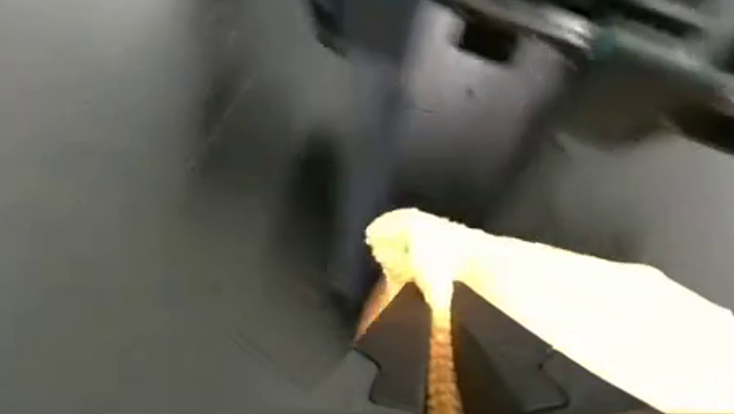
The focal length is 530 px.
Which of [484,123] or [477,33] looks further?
[484,123]

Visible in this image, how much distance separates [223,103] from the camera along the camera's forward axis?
16.8 centimetres

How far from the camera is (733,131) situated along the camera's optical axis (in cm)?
15.3

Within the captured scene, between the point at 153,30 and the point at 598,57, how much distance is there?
5.60 inches

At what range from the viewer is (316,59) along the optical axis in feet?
0.62

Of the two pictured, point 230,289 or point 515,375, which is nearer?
point 515,375

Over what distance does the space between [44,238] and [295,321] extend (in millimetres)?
65

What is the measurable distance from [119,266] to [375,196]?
0.07m

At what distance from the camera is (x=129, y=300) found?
0.414 feet

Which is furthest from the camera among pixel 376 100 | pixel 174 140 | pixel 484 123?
pixel 484 123

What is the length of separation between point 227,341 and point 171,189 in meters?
0.05

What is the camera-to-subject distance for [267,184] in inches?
6.04

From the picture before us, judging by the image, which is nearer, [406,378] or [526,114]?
[406,378]

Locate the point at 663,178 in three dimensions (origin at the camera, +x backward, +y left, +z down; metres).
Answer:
(-0.188, -0.108, -0.010)

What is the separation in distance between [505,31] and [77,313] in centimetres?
13.1

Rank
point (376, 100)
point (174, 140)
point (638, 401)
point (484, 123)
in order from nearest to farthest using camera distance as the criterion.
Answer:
point (638, 401), point (376, 100), point (174, 140), point (484, 123)

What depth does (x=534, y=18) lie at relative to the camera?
0.13 meters

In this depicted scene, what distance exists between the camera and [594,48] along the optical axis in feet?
0.39

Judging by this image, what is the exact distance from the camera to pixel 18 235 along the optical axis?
0.428 ft

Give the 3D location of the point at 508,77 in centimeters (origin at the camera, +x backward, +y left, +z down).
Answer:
(-20.4, -5.5, -5.0)

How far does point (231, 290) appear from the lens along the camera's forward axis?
133 millimetres

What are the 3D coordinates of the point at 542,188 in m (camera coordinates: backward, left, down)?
(-0.174, -0.058, -0.006)

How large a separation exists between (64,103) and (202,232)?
0.197 feet
